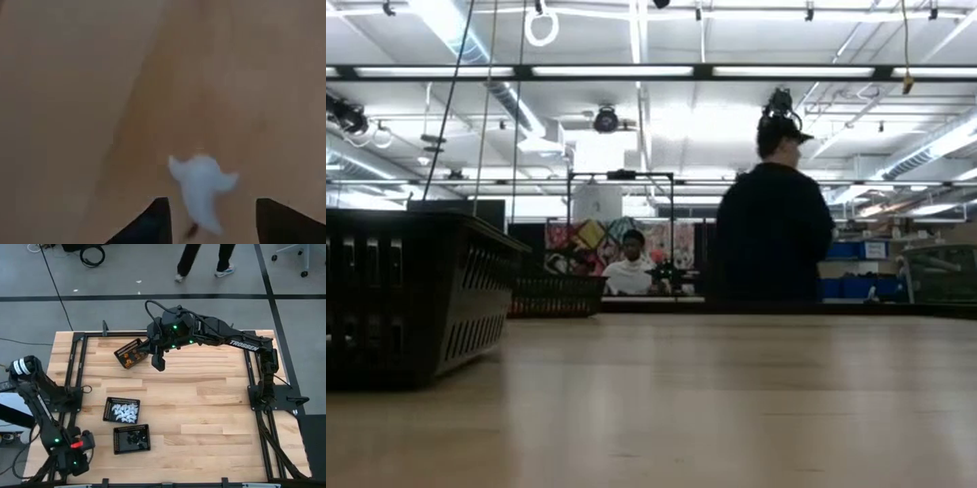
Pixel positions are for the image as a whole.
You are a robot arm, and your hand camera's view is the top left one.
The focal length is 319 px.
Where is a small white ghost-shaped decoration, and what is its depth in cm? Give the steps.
Location: (202, 188)
Edge pixels: (189, 215), (207, 156)
Apparent size = √((207 - 189)² + (215 - 156)²) = 62 px
Physical size ≈ 2.6 cm
Depth = focal length × physical size / apparent size = 319 × 2.6 / 62 = 13.4 cm
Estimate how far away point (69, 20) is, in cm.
10.4
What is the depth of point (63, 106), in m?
0.112
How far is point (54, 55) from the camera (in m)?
0.106
